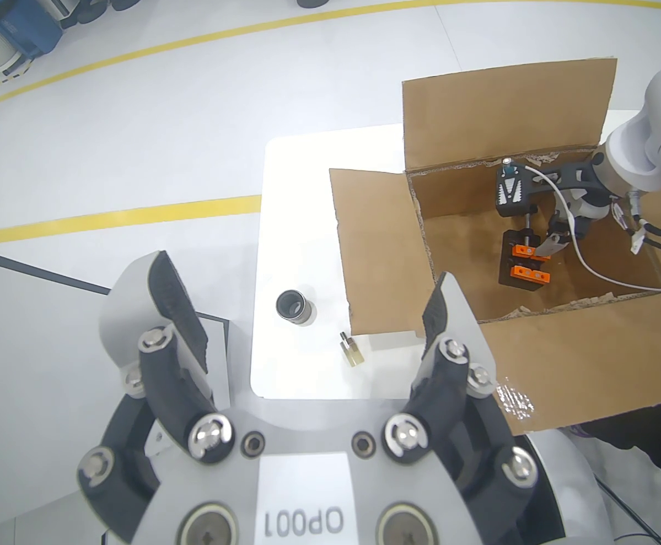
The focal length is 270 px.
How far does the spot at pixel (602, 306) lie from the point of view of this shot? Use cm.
about 31.7 cm
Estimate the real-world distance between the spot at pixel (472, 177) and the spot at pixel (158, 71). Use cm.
about 228.3 cm
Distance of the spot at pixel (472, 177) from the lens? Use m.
about 0.426 m
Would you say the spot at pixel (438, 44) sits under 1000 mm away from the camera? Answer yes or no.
no
